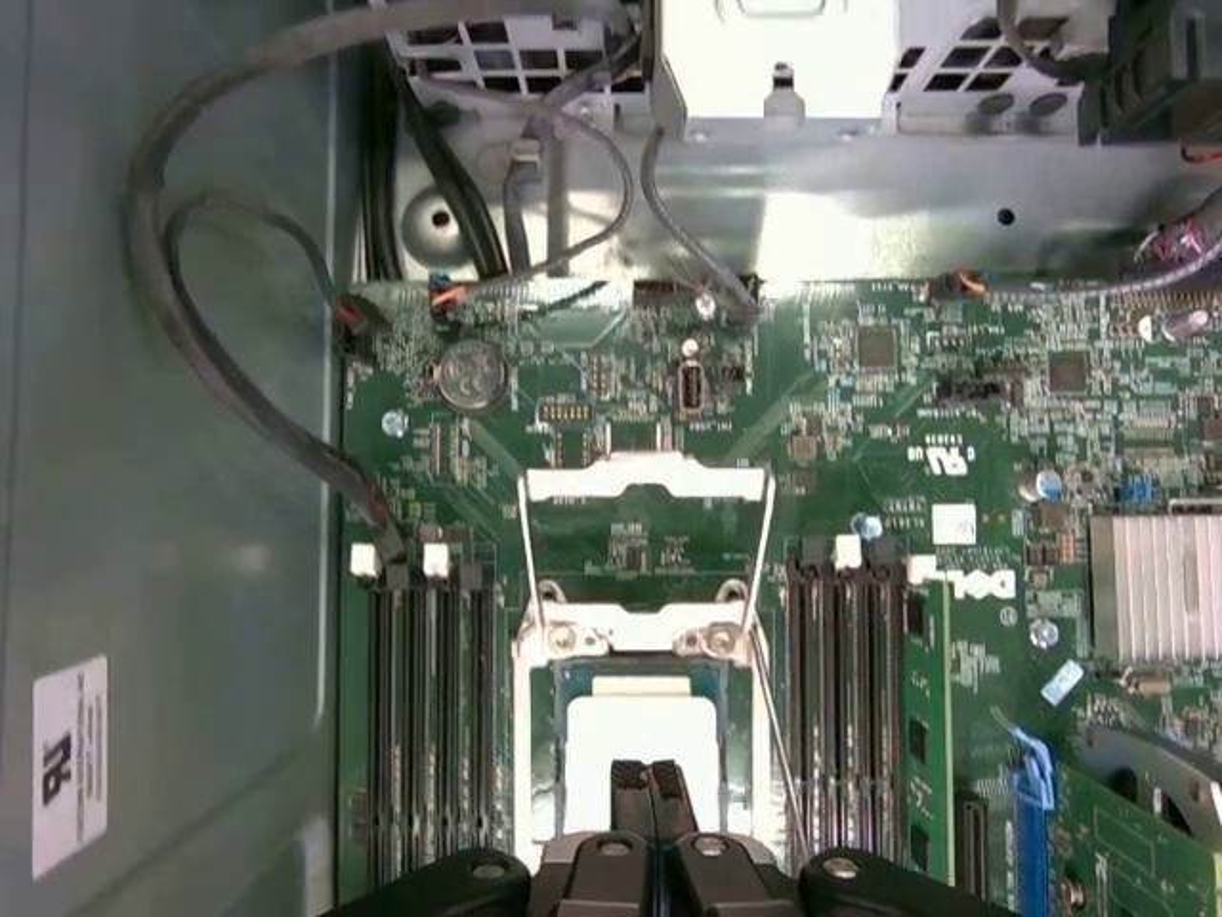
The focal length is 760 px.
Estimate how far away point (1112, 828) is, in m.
0.18
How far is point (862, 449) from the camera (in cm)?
22.7
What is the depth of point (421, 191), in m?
0.25
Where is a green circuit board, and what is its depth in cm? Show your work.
Position in the image: (905, 411)
Edges: (342, 589), (1089, 598)
Span in the image = √((1089 − 342)² + (598 − 589)²) = 747 px
Real span ≈ 22.4 cm
Depth = focal length × real span ÷ span in the image = 760 × 22.4 ÷ 747 = 22.8 cm
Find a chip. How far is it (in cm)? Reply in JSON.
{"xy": [1066, 363], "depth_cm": 22.7}
